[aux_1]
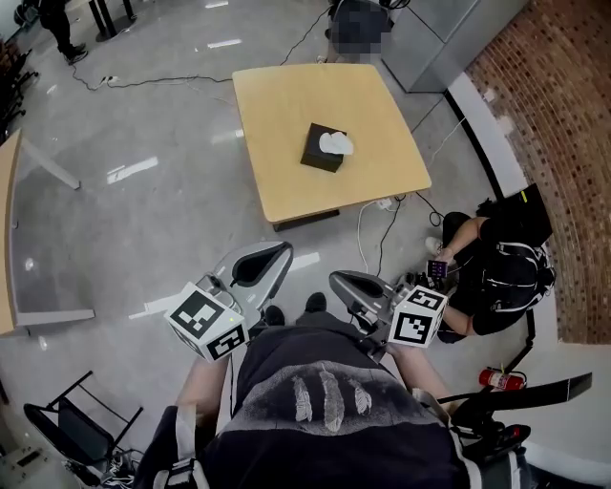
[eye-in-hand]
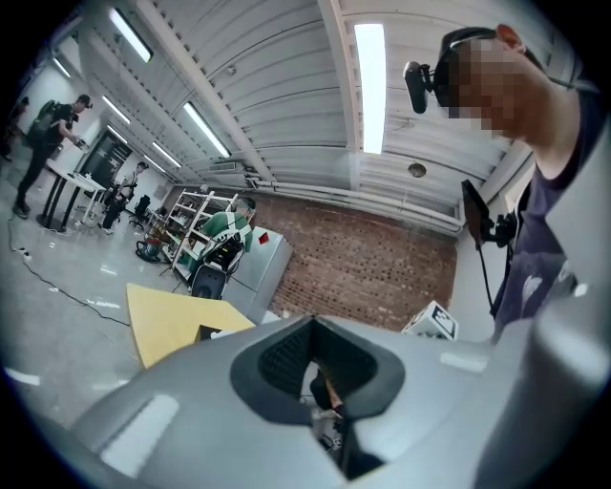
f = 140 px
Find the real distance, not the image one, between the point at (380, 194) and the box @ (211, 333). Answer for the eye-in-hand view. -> 2.74 metres
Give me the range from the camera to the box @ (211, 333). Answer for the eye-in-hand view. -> 0.36 metres
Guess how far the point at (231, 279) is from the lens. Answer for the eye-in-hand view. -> 1.86 metres
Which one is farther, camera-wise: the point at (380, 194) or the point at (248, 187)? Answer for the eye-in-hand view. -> The point at (248, 187)
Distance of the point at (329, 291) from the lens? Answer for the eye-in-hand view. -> 2.08 metres
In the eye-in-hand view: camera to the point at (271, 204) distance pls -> 3.00 metres
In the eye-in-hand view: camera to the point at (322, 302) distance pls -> 2.05 metres
